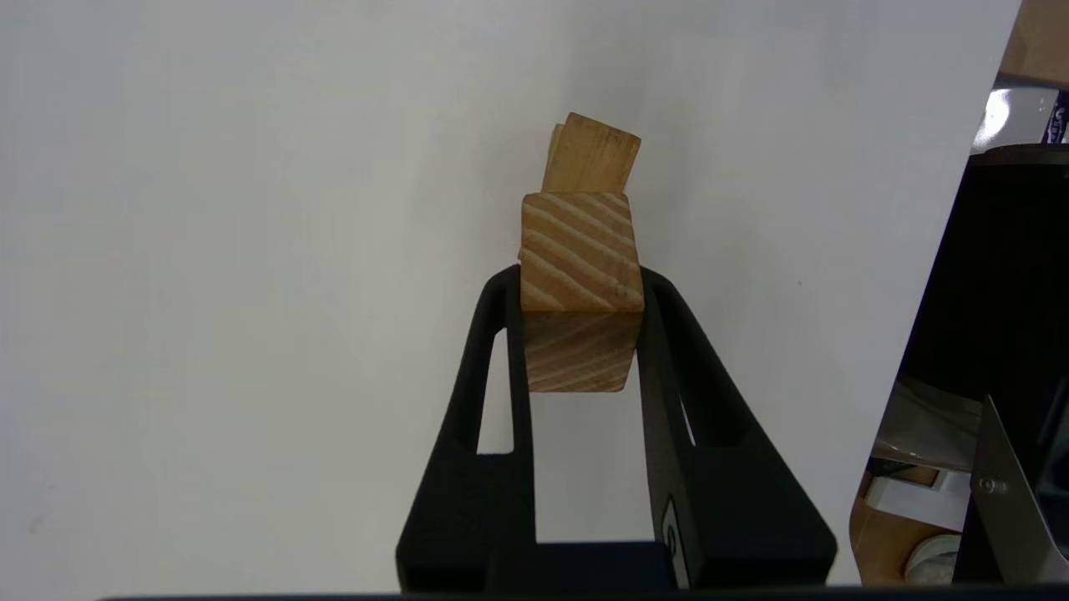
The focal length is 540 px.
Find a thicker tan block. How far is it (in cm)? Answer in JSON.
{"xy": [580, 276], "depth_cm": 11.3}
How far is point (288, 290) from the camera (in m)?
0.250
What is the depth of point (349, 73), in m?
0.232
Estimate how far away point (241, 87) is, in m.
0.231
